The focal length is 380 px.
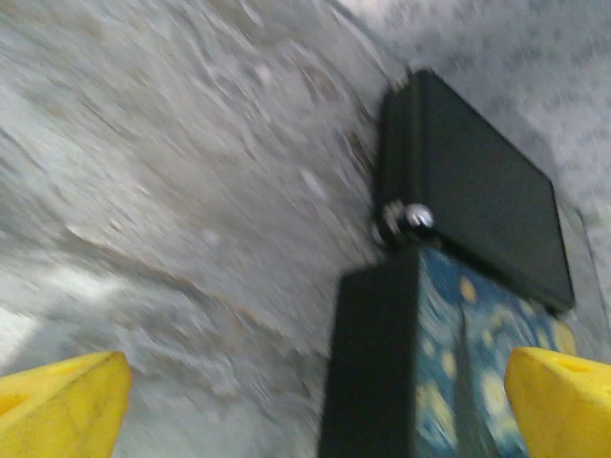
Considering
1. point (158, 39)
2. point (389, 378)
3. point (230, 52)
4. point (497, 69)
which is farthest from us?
point (497, 69)

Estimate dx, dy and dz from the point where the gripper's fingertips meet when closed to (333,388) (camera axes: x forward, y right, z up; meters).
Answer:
(0.179, 0.016, -0.081)

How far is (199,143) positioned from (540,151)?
0.646m

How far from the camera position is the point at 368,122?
0.419 meters

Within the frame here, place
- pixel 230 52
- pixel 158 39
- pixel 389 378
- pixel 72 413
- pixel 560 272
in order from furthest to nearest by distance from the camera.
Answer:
pixel 560 272 > pixel 230 52 > pixel 158 39 > pixel 389 378 > pixel 72 413

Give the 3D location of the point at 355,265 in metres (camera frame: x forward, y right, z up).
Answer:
(0.339, 0.041, -0.033)

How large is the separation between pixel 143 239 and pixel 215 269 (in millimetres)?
50

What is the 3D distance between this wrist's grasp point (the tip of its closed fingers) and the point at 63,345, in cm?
16.7

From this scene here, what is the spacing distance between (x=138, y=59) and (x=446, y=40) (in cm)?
41.0

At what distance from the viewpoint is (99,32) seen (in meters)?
0.259

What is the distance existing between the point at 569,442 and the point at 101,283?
0.726ft

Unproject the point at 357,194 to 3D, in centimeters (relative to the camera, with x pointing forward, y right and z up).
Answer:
(37.1, 4.7, 3.5)

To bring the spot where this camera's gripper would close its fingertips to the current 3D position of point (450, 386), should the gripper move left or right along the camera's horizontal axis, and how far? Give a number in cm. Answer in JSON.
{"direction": "right", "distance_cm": 8.8}

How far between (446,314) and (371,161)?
0.646 feet

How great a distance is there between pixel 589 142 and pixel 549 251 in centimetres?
33.3

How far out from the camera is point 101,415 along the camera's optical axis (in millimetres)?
83

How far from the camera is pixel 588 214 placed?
0.832m

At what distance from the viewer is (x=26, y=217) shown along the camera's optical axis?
0.660 ft

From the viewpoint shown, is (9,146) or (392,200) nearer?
(9,146)

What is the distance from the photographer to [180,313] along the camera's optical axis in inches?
9.25

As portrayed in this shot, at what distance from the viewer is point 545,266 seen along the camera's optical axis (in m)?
0.431

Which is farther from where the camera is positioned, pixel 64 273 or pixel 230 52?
pixel 230 52

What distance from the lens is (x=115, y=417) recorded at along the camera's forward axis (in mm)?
88

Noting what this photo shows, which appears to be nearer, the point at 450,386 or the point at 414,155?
the point at 450,386

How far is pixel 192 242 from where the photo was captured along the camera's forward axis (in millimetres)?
253

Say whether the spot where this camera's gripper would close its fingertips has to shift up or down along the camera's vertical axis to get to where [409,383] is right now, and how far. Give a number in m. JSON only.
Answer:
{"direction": "down", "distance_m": 0.056}

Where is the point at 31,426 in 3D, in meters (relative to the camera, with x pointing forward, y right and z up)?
(0.064, -0.048, -0.034)
